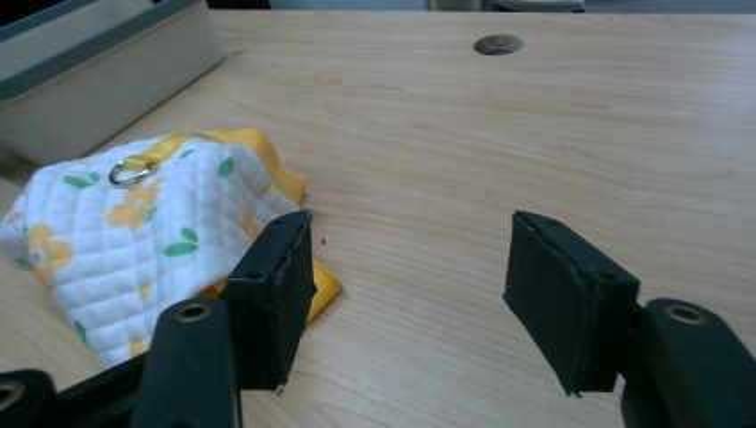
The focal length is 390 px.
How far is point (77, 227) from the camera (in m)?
0.173
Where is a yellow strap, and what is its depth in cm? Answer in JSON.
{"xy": [159, 152], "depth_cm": 19.8}
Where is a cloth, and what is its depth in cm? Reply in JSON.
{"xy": [134, 234], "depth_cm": 17.0}
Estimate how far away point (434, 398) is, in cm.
17.3
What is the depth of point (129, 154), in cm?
20.2
